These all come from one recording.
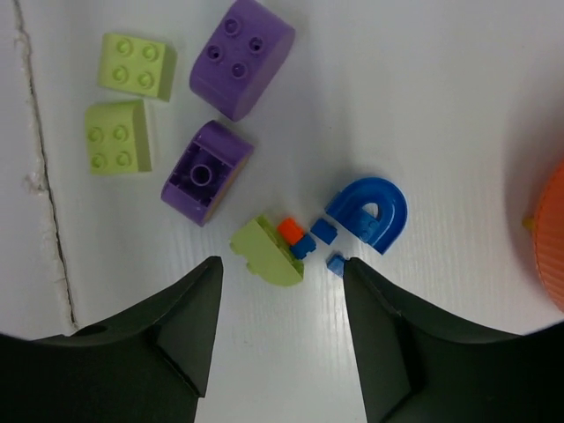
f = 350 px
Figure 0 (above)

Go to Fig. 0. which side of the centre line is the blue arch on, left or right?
right
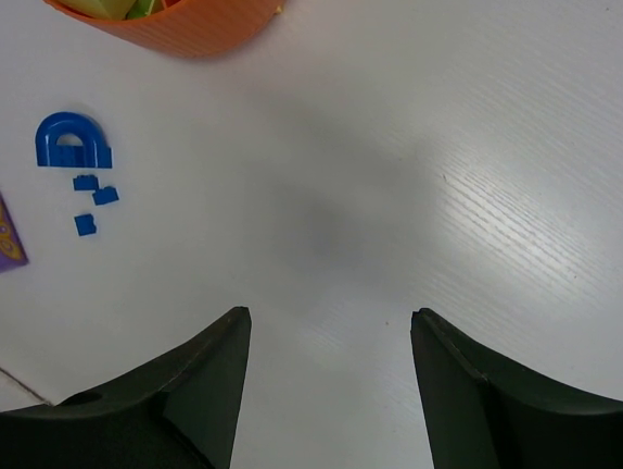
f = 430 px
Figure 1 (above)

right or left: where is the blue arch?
left
